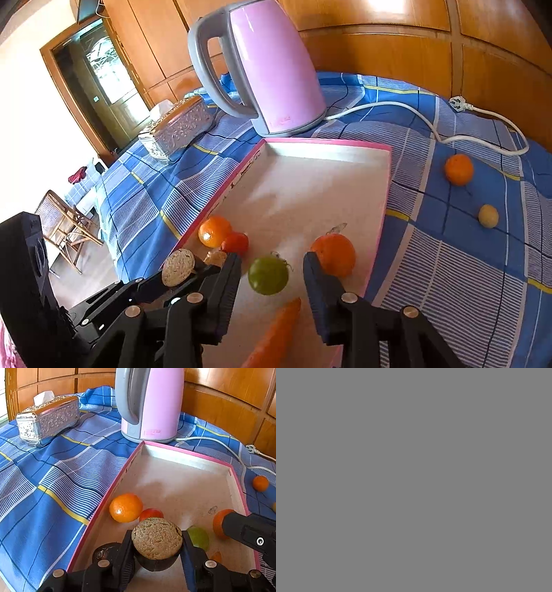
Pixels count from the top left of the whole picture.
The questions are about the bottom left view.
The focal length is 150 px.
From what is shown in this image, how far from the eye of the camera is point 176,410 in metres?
0.322

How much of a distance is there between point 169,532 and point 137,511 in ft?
0.240

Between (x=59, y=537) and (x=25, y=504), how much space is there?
0.316 feet

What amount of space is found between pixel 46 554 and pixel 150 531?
0.421ft

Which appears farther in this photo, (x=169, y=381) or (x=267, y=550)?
(x=169, y=381)

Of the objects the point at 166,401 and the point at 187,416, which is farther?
the point at 187,416

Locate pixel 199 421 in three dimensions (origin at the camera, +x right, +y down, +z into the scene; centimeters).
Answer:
(19.5, -19.6, 44.4)

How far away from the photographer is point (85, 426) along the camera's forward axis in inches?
16.56

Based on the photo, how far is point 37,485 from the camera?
22.4cm

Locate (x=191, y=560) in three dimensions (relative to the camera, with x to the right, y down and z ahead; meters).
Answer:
(0.029, 0.046, 0.074)

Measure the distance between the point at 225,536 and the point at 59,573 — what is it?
0.179m

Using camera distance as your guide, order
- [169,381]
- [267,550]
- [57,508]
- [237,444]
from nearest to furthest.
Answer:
[267,550]
[57,508]
[169,381]
[237,444]

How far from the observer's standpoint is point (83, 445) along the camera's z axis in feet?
1.113

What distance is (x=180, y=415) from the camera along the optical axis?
1.503 ft

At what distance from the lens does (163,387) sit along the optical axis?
268mm

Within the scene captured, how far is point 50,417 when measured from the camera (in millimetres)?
325

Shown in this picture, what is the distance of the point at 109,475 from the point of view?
0.254m
